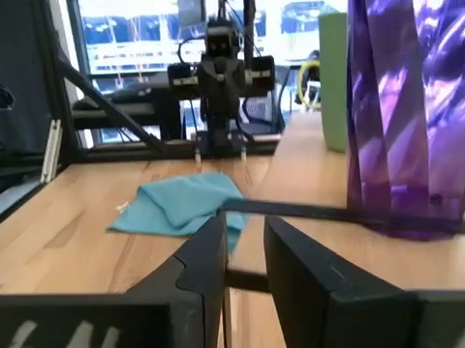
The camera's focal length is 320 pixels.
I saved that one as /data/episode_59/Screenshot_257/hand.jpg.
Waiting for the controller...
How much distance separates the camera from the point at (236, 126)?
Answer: Around 771 mm.
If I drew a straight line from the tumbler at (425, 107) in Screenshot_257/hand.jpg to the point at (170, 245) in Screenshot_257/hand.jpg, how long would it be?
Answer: Estimated: 354 mm.
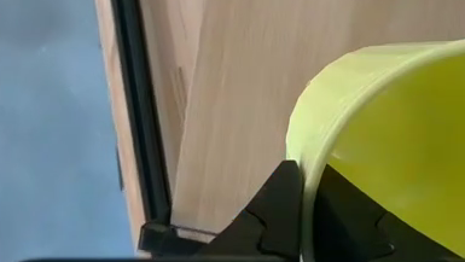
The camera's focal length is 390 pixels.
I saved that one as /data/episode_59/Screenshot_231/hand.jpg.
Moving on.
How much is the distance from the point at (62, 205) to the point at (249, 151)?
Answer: Straight line: 1412 mm.
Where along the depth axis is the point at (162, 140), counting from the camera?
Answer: It's roughly 381 mm from the lens.
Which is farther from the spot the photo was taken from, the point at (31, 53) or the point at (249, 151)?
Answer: The point at (31, 53) is farther.
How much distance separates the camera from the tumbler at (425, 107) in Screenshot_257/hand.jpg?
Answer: 149 mm or so.
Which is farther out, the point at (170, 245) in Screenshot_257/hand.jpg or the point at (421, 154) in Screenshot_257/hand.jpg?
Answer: It would be the point at (170, 245) in Screenshot_257/hand.jpg.
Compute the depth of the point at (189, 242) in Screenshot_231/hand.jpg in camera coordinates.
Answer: Somewhere near 206 mm.
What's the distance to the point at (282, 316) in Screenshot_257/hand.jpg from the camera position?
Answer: Roughly 86 mm from the viewpoint.
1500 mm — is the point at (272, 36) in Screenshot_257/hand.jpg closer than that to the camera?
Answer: no
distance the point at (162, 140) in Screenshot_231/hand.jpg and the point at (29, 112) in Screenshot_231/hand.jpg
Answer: 1243 mm
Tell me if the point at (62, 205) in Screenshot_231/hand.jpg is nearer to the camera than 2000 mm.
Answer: yes
